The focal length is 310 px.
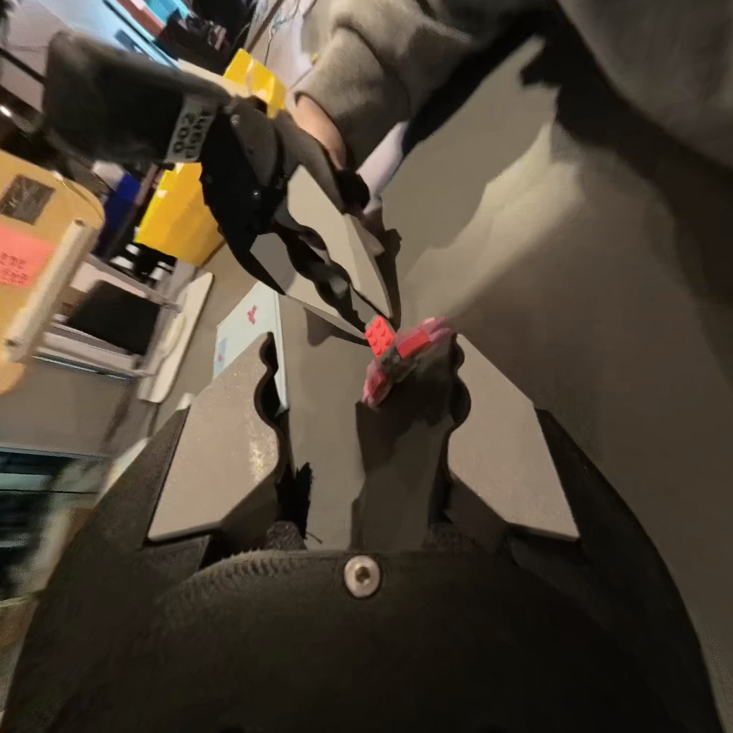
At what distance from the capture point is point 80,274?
3359 millimetres

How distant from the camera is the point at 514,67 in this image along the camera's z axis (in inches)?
8.43

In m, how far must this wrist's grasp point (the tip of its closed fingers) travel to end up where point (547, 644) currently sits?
0.124

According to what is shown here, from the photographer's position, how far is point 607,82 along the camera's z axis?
16.3 cm

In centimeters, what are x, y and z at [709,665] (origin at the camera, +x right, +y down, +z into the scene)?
(9.1, 7.9, 8.2)

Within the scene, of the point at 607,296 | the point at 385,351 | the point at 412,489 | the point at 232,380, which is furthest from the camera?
the point at 385,351

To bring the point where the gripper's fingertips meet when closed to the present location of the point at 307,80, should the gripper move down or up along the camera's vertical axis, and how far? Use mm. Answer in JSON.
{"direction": "up", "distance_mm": 190}

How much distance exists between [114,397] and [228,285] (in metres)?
4.284

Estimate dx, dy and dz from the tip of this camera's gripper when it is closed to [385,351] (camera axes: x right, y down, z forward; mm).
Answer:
(11, 7, 26)

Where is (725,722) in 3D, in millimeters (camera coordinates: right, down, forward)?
(90, 89, 77)

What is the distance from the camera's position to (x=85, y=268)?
134.00 inches

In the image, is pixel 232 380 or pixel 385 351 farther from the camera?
pixel 385 351

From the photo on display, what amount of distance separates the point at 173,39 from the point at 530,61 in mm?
2555

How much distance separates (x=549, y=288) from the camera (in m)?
0.145

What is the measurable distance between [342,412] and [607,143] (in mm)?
202

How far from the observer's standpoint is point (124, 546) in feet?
0.188

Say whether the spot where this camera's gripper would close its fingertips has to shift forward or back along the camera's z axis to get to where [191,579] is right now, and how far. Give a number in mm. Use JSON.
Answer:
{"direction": "back", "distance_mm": 101}

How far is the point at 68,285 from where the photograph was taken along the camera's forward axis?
42.4 centimetres

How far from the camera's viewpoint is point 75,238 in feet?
1.390

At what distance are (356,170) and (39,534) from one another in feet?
22.173

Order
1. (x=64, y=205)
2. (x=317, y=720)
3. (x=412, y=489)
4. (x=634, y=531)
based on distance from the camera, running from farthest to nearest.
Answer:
1. (x=64, y=205)
2. (x=412, y=489)
3. (x=634, y=531)
4. (x=317, y=720)

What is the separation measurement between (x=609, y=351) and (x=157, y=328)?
0.759 metres

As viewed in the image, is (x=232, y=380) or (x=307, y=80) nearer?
(x=232, y=380)

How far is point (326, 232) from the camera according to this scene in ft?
0.606

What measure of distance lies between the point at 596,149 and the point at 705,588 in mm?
185

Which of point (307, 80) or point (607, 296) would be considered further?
point (307, 80)

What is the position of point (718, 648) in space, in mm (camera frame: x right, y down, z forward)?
(94, 75, 82)
